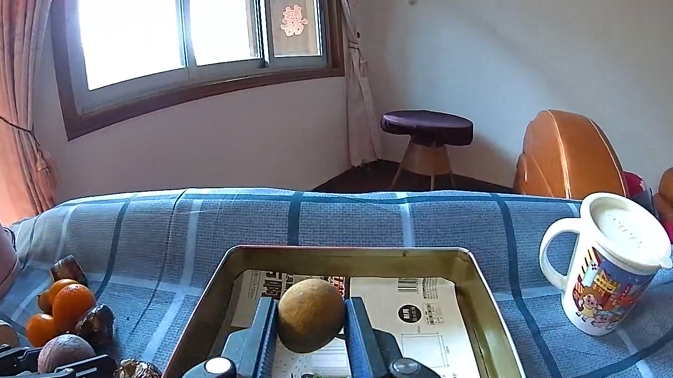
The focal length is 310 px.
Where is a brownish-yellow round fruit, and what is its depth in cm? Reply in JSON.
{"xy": [310, 323], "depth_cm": 10.7}
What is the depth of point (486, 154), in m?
2.025
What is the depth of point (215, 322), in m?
0.219
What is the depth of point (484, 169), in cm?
208.3
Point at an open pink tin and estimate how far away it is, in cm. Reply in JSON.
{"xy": [487, 300], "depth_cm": 18.6}
